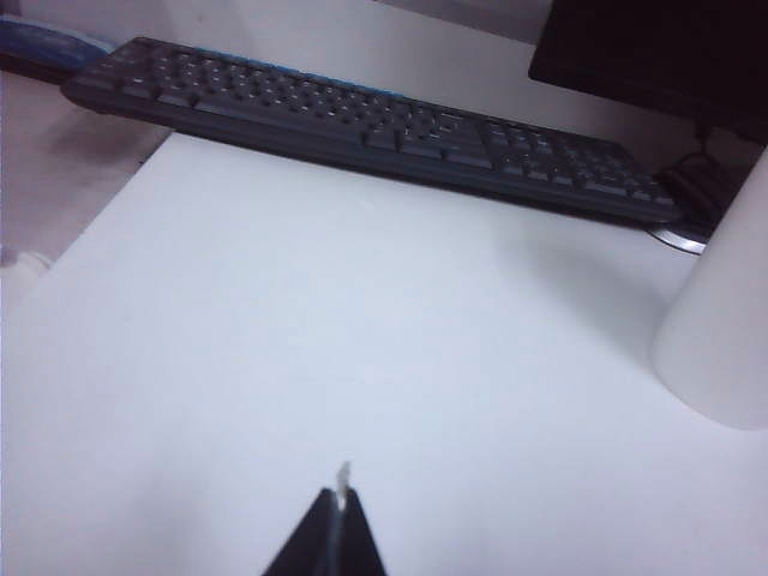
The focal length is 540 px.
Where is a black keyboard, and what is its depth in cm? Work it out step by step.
Pixel: (201, 93)
Edge pixels: (86, 67), (670, 197)
Size in pixels = sqrt((670 - 86)^2 + (197 - 67)^2) = 598 px
True size ≈ 43.4 cm
Depth = focal length * true size / size in pixels = 540 * 43.4 / 598 = 39.2 cm
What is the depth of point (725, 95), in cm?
40.1
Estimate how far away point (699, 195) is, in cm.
44.3
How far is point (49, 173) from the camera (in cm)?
39.6
